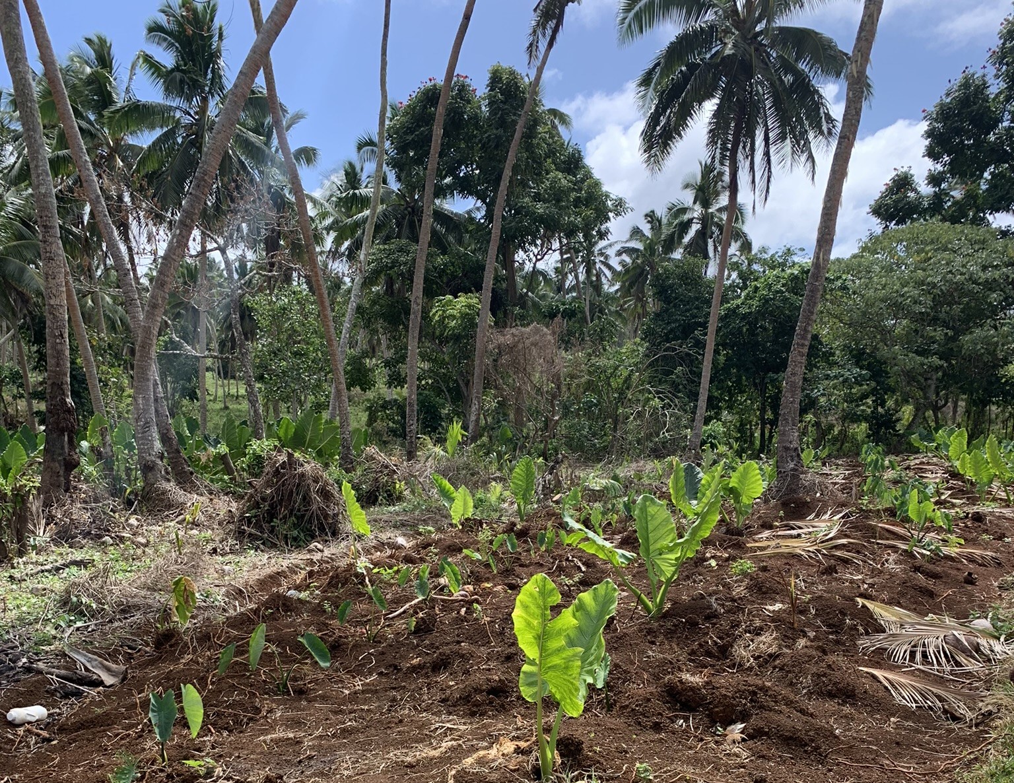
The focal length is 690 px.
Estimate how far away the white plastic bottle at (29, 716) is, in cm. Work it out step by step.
Edge pixels: (6, 718), (48, 712)
Physical size: about 21.1 cm
Size in pixels = sqrt((48 - 6)^2 + (718 - 712)^2) = 42 px
Depth = focal length * physical size / size in pixels = 690 * 21.1 / 42 = 346.6 cm
